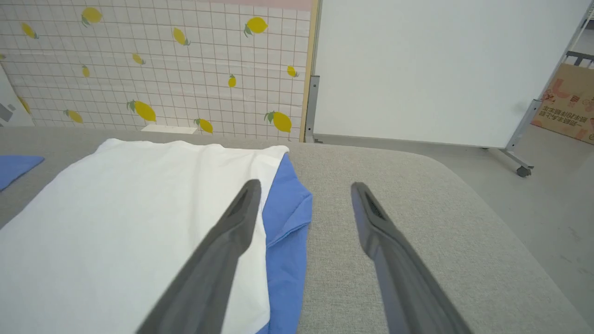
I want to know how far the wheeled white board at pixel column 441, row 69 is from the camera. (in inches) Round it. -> Maybe 40 in.
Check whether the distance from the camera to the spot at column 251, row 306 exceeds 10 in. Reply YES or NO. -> NO
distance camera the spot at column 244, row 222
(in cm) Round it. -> Roughly 8 cm from the viewpoint.
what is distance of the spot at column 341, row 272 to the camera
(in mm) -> It's 242 mm away.
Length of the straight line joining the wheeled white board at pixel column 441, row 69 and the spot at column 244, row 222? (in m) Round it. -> roughly 1.23 m
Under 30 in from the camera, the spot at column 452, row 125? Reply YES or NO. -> NO
